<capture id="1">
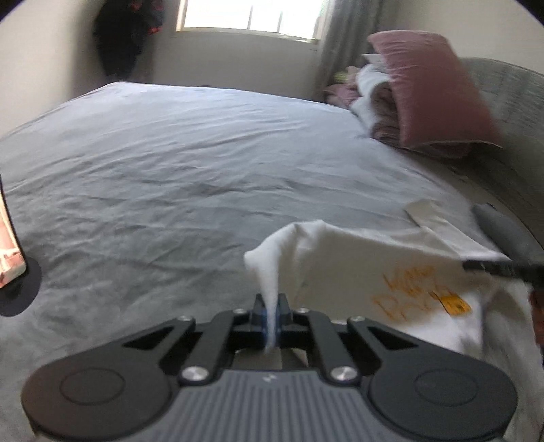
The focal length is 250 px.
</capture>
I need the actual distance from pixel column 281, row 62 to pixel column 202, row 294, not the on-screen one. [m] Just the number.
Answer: 2.371
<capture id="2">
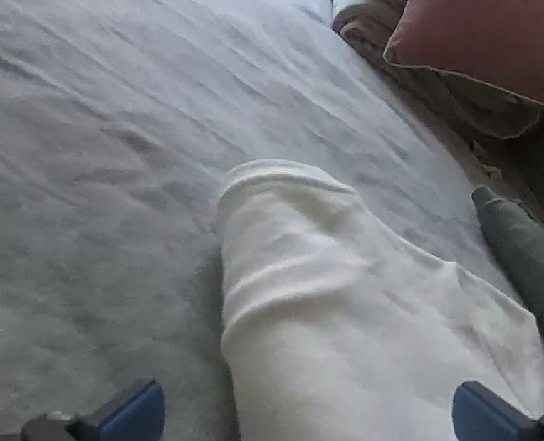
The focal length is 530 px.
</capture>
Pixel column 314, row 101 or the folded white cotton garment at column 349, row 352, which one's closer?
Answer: folded white cotton garment at column 349, row 352
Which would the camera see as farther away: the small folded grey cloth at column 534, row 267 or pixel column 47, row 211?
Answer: small folded grey cloth at column 534, row 267
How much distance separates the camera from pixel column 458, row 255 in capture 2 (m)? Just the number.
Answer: 0.449
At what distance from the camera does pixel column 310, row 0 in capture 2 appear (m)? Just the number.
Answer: 1.008
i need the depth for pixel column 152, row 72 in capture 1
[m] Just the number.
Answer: 1.870
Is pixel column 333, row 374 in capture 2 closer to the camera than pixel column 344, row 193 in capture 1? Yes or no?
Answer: Yes.
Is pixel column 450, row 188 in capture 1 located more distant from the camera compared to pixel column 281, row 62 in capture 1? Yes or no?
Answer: No.
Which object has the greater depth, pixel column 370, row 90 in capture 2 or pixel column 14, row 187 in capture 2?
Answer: pixel column 370, row 90 in capture 2
